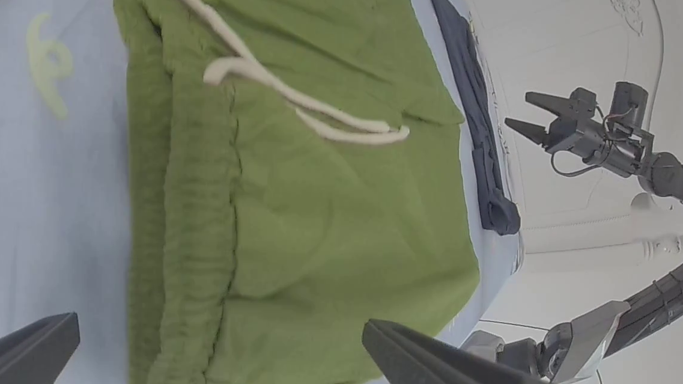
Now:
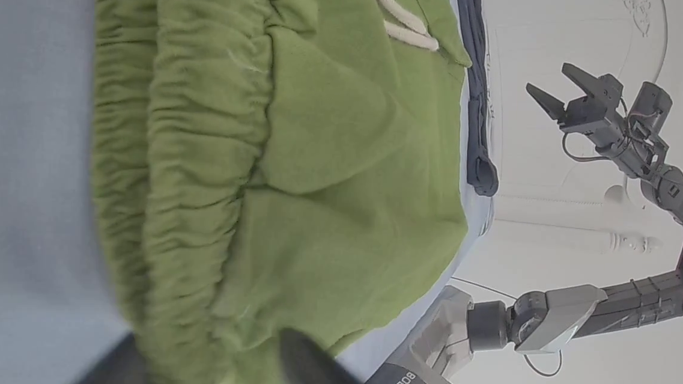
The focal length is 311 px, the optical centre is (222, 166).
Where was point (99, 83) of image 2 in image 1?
[138, 243]
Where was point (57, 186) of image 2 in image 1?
[119, 301]
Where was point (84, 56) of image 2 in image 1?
[128, 223]
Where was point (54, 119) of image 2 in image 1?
[114, 263]
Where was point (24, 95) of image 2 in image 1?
[96, 251]
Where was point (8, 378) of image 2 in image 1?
out of view
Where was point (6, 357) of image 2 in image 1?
out of view
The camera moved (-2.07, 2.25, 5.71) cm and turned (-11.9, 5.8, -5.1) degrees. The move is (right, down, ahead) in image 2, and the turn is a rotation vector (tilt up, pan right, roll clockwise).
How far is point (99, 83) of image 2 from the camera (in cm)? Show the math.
In image 1: (138, 243)
Lens distortion: too large to triangulate
Estimated depth: about 7.1 cm
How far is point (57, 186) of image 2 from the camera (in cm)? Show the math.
In image 1: (119, 301)
Lens distortion: too large to triangulate
Estimated depth: about 7.3 cm
